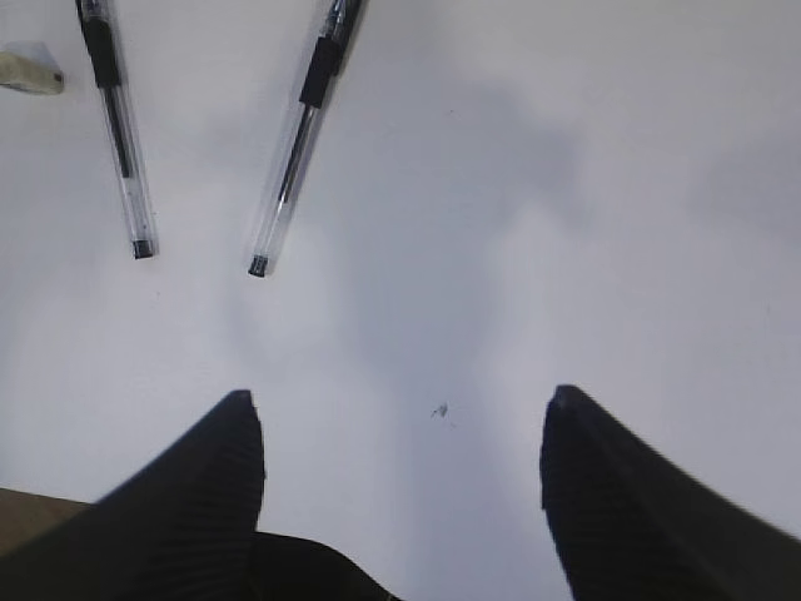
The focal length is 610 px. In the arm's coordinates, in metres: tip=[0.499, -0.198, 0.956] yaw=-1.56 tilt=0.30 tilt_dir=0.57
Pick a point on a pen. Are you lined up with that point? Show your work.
Pen: pixel (341, 21)
Where the gripper would land: (449, 271)
Error right in the picture ≈ -0.049 m
Error up in the picture ≈ 0.111 m
Picture right, in the arm's axes = (cos(yaw), sin(yaw)) = (cos(-1.56), sin(-1.56)) = (0.011, -1.000)
Picture up, in the arm's axes = (-sin(yaw), cos(yaw)) = (1.000, 0.011)
Move = error right × picture right + error up × picture up = -0.049 × (0.011, -1.000) + 0.111 × (1.000, 0.011) = (0.110, 0.050) m
New position = tip + move = (0.499, -0.198) + (0.110, 0.050) = (0.609, -0.148) m
Distance to move = √(0.110² + 0.050²) = 0.121 m
Lined up (within 0.02 m)? 0.121 ≥ 0.02, so no
